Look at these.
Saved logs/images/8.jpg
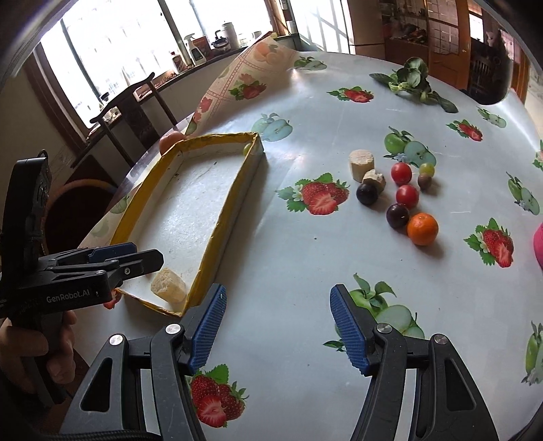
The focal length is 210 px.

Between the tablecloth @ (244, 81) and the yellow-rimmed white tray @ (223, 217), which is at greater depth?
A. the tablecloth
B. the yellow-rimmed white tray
A
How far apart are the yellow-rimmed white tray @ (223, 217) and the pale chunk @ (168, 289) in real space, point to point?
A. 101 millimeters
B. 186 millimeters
A
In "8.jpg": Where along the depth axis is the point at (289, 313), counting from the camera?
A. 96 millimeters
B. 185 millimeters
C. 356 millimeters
B
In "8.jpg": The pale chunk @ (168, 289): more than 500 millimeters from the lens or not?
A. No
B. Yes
A
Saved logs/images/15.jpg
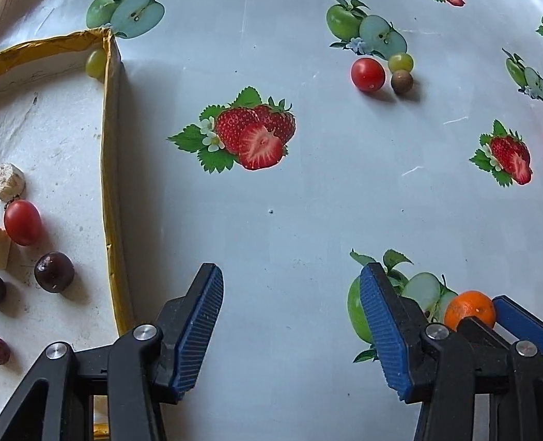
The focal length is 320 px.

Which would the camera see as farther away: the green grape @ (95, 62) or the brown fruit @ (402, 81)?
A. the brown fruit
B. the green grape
A
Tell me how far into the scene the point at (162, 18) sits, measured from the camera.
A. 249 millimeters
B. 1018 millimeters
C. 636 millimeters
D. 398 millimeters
A
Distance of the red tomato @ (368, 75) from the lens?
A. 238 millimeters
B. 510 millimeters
A
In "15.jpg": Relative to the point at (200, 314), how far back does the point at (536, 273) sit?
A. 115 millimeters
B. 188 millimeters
A
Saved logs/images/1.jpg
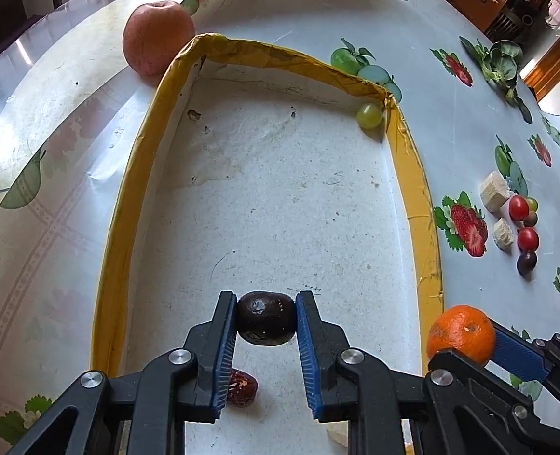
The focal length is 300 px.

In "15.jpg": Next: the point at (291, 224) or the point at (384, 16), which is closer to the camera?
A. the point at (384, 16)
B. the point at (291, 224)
B
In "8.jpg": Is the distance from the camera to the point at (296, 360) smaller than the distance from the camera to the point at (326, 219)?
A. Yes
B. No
A
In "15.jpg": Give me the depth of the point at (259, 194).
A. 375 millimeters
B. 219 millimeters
B
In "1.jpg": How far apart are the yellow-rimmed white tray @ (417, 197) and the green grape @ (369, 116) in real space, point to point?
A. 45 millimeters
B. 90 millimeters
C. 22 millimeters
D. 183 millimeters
B
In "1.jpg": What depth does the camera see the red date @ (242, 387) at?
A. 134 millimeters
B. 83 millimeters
A
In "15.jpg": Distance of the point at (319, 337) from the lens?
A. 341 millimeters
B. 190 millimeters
B
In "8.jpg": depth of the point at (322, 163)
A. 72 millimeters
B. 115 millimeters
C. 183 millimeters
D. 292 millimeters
D
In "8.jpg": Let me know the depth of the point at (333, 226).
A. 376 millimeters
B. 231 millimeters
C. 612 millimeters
B
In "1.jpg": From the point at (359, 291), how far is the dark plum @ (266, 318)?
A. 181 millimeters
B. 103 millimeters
B
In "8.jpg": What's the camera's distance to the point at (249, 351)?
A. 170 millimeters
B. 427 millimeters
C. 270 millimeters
A
